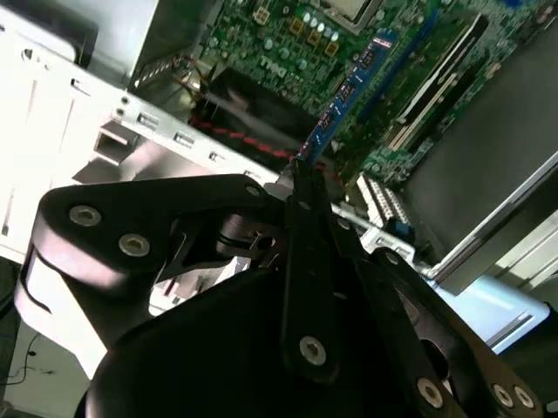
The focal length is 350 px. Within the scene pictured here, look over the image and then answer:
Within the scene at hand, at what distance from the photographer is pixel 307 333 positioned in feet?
0.222

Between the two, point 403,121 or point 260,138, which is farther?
point 403,121

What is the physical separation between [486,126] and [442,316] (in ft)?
0.860

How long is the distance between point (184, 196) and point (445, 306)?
8.6cm

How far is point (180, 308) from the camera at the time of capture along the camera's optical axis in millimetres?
69

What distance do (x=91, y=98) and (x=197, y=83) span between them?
11.2 cm

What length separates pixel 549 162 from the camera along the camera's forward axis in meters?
0.202

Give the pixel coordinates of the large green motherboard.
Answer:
(288, 43)

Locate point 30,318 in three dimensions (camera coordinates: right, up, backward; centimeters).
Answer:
(-6.1, -2.8, -8.4)

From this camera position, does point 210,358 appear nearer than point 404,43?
Yes

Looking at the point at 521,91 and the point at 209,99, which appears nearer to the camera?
the point at 209,99

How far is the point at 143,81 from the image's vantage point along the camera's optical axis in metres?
0.215

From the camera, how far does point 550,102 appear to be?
0.253 meters

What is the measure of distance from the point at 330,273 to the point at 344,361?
0.072 ft

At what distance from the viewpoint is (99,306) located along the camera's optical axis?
69mm

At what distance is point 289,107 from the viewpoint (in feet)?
0.894

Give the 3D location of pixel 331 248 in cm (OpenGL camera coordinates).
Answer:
(1.8, -1.4, -11.3)

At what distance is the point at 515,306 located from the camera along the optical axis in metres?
0.454

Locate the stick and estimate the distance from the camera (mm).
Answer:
(349, 92), 169 mm
